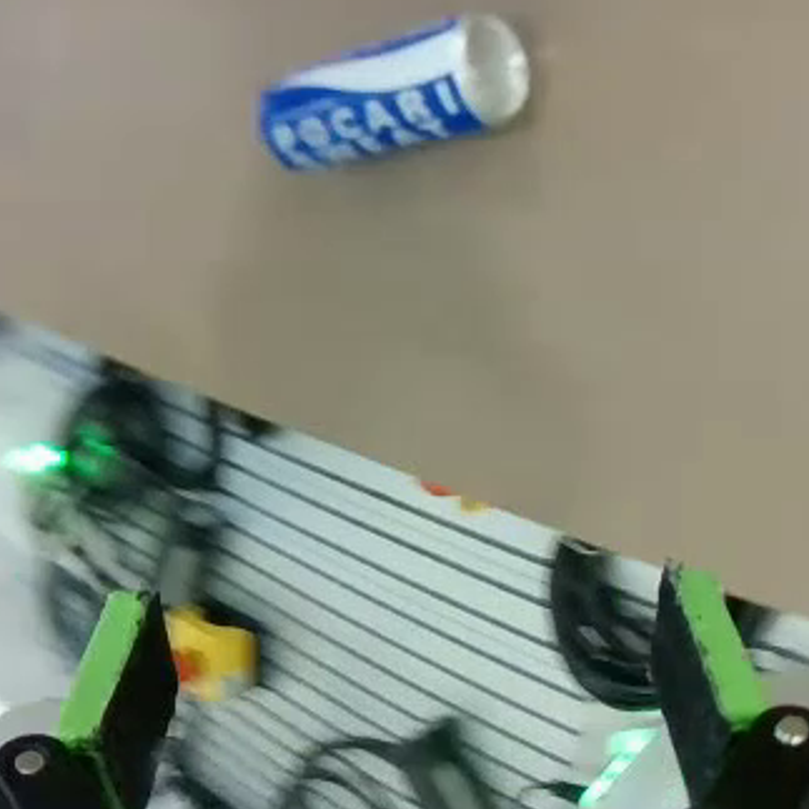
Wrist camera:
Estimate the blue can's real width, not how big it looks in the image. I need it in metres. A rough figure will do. 0.05
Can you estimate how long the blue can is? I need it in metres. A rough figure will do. 0.14
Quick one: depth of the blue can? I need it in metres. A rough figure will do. 0.38
